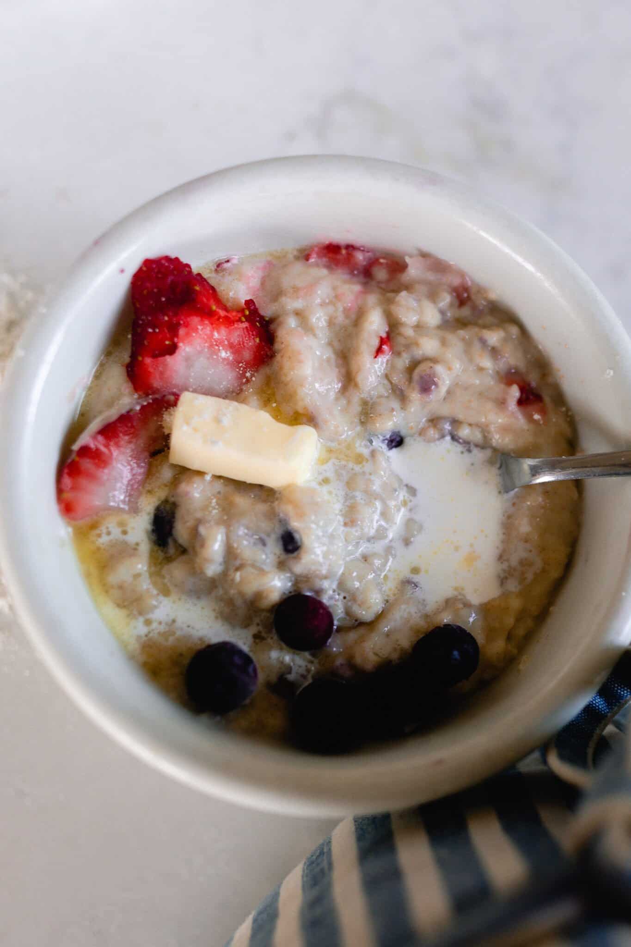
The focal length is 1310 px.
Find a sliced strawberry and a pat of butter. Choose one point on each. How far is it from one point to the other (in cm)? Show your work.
Sliced strawberry: at (191, 334), depth ~ 27.8 cm
Pat of butter: at (239, 442), depth ~ 27.0 cm
Gap across the image ~ 2.5 cm
Depth gap = 27.8 - 27.0 = 0.8 cm
Total distance = sqrt(gap across the image**2 + depth gap**2) = sqrt(2.5**2 + 0.8**2) = 2.6 cm
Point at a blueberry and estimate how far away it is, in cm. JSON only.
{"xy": [220, 677], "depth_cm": 25.9}
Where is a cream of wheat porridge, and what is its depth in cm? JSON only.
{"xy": [362, 490], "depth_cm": 28.2}
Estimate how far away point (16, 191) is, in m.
0.33
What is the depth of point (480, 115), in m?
0.35
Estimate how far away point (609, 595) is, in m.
0.27
